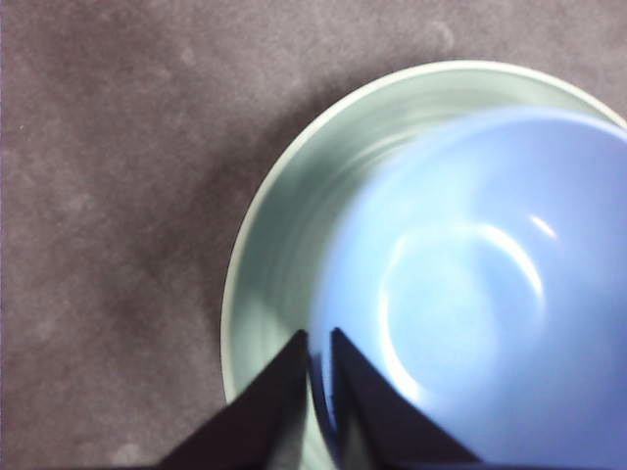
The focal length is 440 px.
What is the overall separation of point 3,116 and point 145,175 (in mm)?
53

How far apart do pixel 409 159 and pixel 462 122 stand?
26 mm

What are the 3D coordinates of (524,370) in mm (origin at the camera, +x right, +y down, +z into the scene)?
(75, 50, 165)

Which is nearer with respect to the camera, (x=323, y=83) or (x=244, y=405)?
(x=244, y=405)

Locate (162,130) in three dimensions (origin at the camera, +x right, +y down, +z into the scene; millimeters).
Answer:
(-61, -40, 171)

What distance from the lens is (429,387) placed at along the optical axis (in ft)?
0.524

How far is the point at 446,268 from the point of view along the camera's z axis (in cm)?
16.3

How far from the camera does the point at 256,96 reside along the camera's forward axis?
18.0 cm

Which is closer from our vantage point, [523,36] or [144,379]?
[144,379]

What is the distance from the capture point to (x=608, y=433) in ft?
0.491

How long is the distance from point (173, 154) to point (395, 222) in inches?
3.46

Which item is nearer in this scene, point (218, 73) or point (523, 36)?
point (218, 73)

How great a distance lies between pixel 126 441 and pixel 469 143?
0.499 feet

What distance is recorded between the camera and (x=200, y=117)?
0.175 m

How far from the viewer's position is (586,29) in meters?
0.216

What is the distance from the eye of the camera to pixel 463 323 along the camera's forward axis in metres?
0.164

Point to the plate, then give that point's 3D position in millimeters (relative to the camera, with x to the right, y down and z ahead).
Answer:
(285, 256), at (-13, 7, 161)

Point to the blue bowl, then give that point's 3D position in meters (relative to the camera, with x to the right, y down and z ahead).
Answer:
(479,285), at (0.059, 0.019, 0.165)

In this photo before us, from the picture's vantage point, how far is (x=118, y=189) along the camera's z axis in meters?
0.165
